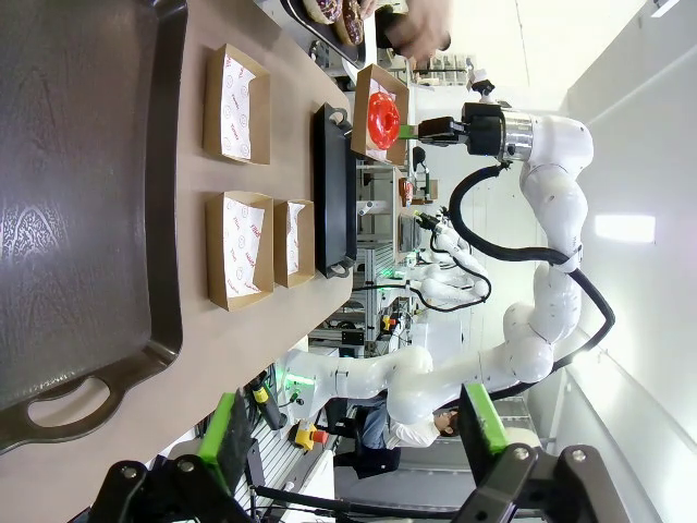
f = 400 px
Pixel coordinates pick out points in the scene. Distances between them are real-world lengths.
Input: I'd like to know the distance between the spot at pixel [676, 379] and the spot at pixel [645, 312].
Output: 2.2 ft
Input: depth from camera for the spot at pixel [645, 312]
Output: 7.9 ft
Input: Depth of the spot at pixel [645, 248] from the viewer?
Output: 8.1 ft
Input: How much farther than the spot at pixel [134, 205] is the spot at pixel [676, 379] from the camera?
Output: 5.0 ft
